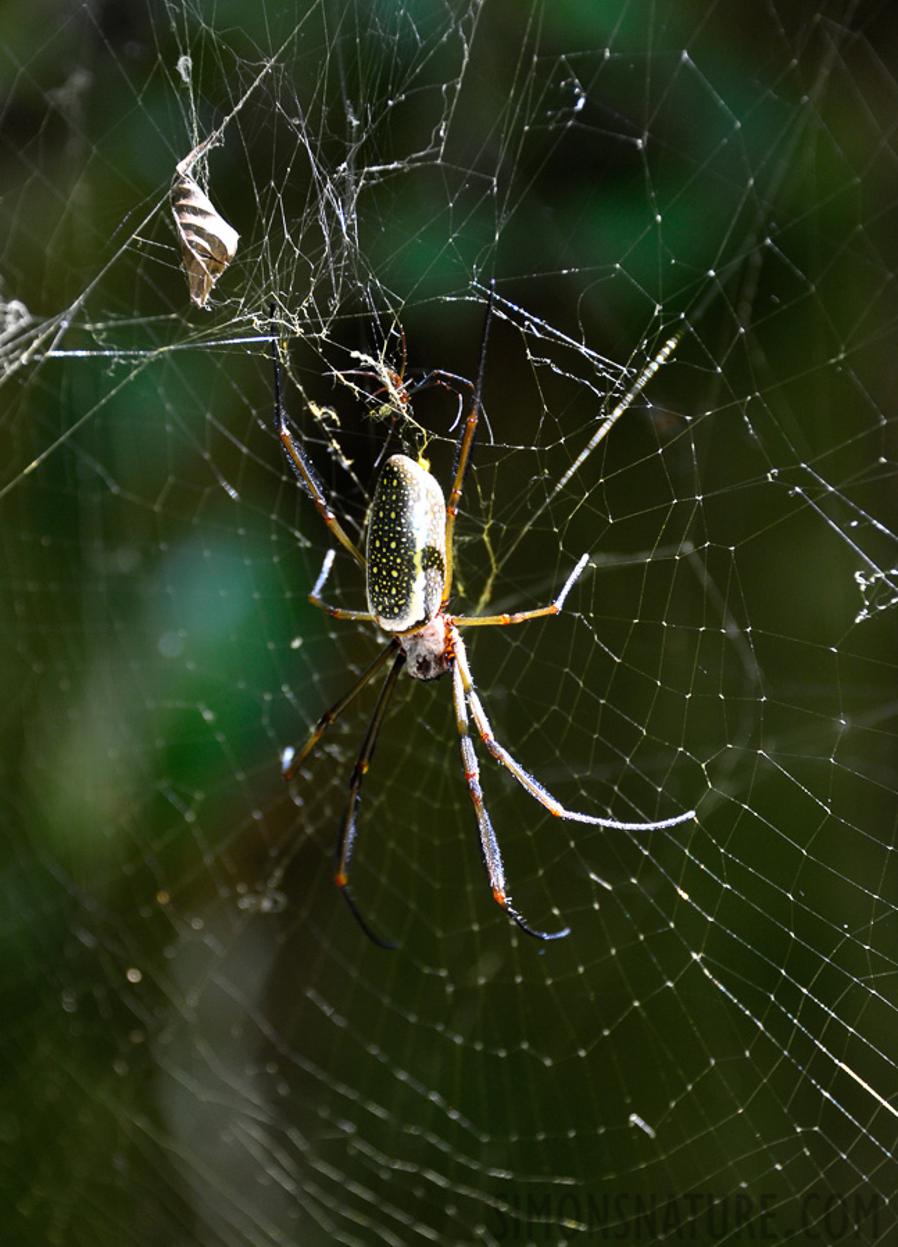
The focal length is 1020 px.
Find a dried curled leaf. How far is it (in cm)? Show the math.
Position in the image: (200, 235)
Edge pixels: (188, 157), (204, 305)
Apparent size = √((204 - 188)² + (305 - 157)²) = 149 px
Real size ≈ 1.9 cm
Depth = focal length × real size / apparent size = 1020 × 1.9 / 149 = 13.0 cm
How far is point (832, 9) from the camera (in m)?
0.135
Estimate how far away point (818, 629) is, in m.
0.153
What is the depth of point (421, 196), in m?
0.152
